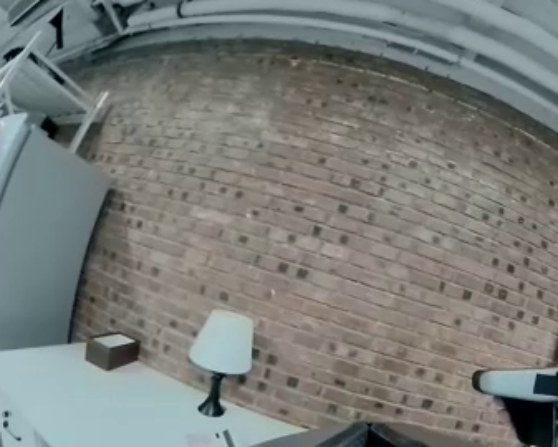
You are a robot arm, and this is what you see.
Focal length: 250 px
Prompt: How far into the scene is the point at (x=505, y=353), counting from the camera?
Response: About 625 mm

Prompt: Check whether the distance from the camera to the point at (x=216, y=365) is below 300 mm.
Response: No

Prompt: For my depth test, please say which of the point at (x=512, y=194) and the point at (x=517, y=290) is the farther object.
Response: The point at (x=512, y=194)

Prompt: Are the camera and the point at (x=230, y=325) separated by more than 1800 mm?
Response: No

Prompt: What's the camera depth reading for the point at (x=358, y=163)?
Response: About 1058 mm

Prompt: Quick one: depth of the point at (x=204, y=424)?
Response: About 675 mm

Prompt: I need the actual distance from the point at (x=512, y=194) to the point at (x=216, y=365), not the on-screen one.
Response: About 1395 mm

